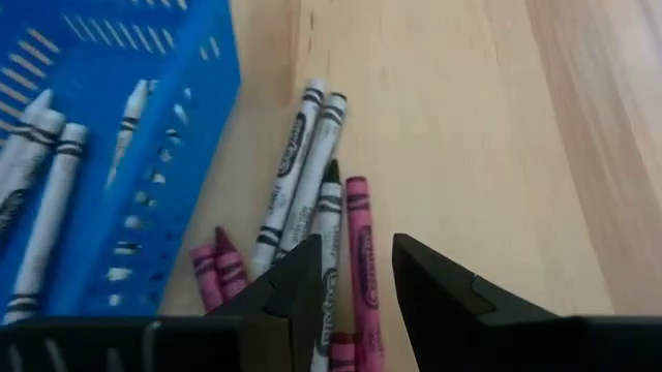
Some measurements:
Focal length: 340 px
> What left-right and up-down translation of the end effector aligns it with the pink-red crayon located at x=361, y=253, leaving depth alone?
Lining the jaws up with the pink-red crayon located at x=361, y=253 requires a translation of 0.2 centimeters right and 0.8 centimeters down.
> What's the along-axis gap between the gripper tips and the pink-red crayon located at x=361, y=253?
In the gripper's forward direction, the gap from the tips to the pink-red crayon located at x=361, y=253 measures 0.9 centimeters.
